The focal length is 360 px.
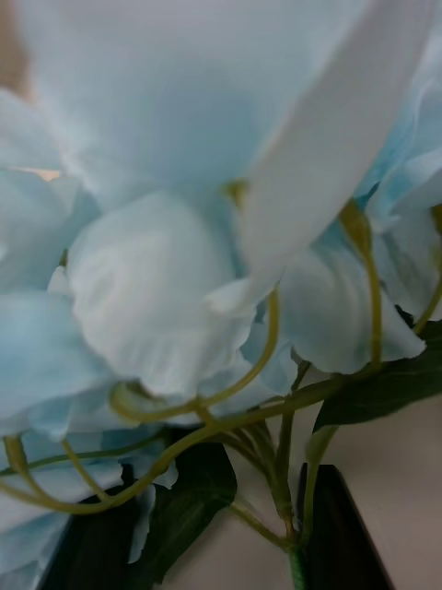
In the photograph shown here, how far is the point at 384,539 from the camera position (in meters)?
0.104

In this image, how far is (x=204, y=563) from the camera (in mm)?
102

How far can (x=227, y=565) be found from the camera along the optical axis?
0.103 metres

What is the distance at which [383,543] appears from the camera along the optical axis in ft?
0.341

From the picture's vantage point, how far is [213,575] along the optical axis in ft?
0.332

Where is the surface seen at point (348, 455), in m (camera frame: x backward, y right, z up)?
(-0.109, 0.039, -0.049)

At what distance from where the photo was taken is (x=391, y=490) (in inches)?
4.21

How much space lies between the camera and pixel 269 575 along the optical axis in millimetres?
103

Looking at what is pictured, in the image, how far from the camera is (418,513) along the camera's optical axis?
4.15 inches

